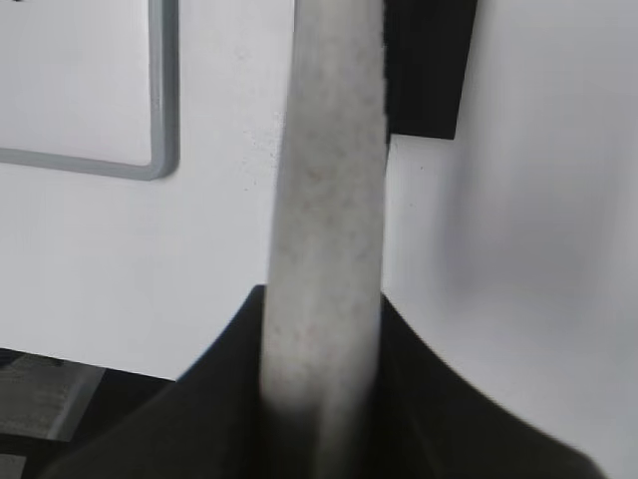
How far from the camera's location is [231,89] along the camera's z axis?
229 millimetres

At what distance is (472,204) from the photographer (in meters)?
0.230

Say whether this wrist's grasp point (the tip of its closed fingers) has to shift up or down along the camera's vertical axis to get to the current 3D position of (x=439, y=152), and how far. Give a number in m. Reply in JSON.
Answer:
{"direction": "up", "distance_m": 0.057}

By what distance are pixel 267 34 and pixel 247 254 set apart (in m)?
0.108

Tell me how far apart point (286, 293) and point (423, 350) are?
2.6cm

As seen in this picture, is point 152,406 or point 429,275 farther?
point 429,275

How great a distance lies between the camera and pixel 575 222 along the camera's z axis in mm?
226

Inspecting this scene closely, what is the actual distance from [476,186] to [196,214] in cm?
13.9

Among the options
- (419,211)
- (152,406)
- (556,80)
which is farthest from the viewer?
(419,211)

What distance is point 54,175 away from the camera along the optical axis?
0.257m

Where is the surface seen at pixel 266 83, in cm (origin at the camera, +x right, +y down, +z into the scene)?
(-2.5, -6.4, 22.6)

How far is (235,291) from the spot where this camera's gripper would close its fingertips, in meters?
0.150

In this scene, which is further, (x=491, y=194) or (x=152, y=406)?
(x=491, y=194)

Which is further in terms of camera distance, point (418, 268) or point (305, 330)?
point (418, 268)

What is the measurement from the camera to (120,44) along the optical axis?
225mm

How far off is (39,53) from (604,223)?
273mm

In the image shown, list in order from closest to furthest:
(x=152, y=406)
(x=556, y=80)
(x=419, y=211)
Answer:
(x=152, y=406) → (x=556, y=80) → (x=419, y=211)

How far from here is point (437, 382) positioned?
0.077 m

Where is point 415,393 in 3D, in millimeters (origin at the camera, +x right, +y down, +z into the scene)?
(14, 26, 74)

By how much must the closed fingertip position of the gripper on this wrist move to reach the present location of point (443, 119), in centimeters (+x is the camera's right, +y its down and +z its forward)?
(5.5, -7.0, 9.6)

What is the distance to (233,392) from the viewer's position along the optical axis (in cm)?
7.4

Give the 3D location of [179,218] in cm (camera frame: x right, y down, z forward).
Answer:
(-7.3, -0.2, 25.5)

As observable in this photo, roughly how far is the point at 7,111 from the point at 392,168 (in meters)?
0.193

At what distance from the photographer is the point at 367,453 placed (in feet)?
0.272

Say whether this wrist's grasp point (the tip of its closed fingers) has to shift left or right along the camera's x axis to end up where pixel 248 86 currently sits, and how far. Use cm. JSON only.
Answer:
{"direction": "left", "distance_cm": 3.2}

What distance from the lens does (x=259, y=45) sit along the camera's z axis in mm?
221
